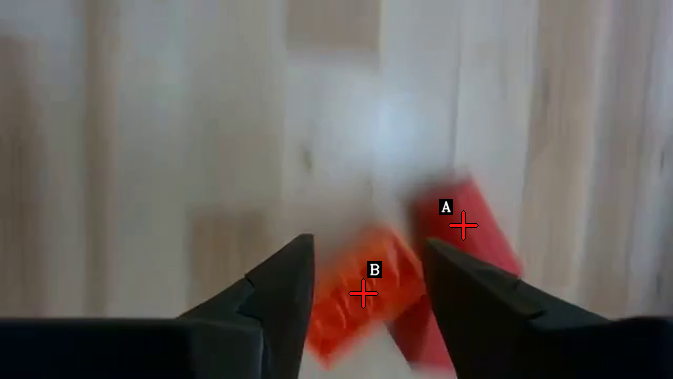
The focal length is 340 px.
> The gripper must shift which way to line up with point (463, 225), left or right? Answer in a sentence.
To line up with point (463, 225), the gripper must shift right.
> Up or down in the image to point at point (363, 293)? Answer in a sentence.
Seen from the hand camera, aiming at point (363, 293) calls for a shift down.
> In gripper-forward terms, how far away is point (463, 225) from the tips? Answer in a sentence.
The fingertips would draw level with point (463, 225) after a forward move of 52 mm.
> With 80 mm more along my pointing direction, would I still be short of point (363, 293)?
No.
